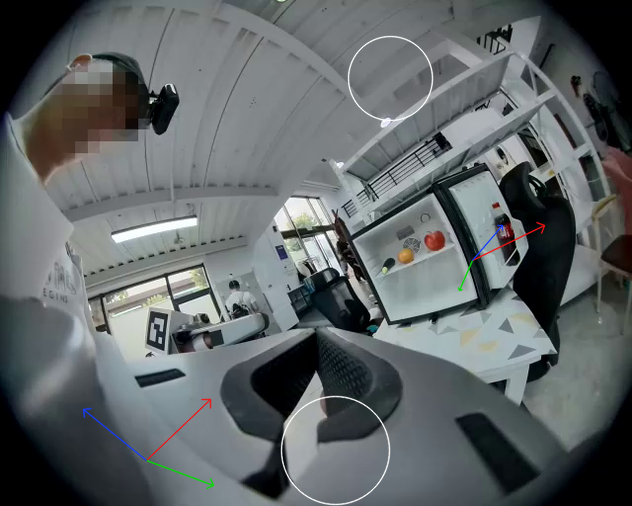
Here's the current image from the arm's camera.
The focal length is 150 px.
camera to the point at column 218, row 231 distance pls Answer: 2.91 m.
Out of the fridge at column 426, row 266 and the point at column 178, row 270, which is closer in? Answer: The fridge at column 426, row 266.
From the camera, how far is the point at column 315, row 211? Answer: 5.78 m.
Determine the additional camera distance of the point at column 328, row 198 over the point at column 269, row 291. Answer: 2.79 m.
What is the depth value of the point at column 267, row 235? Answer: 4.25 m.
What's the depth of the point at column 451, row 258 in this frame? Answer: 0.55 m.
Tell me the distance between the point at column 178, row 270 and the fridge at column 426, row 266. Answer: 4.23 m.
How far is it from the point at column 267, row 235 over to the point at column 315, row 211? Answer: 2.36 m.
